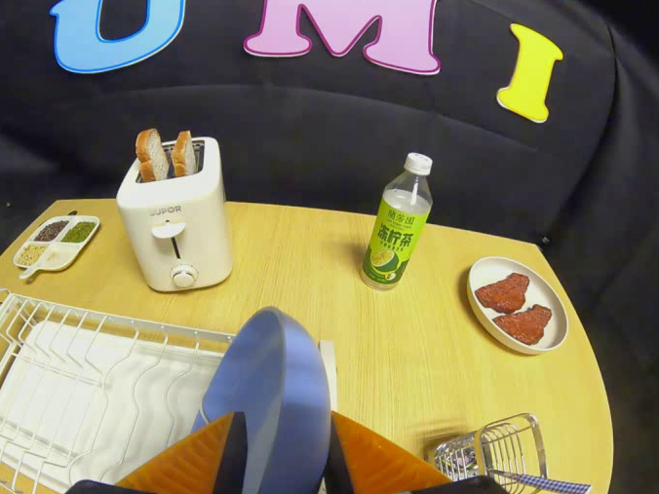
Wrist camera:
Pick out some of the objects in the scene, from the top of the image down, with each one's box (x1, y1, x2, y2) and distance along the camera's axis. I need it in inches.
1. bread slice: [136, 129, 171, 182]; 13.1 in
2. bread slice: [172, 131, 198, 177]; 13.0 in
3. white toaster: [116, 137, 232, 292]; 12.4 in
4. green labeled bottle: [362, 153, 433, 290]; 12.9 in
5. white divided dish: [13, 215, 100, 281]; 17.2 in
6. white bowl: [467, 256, 568, 355]; 17.8 in

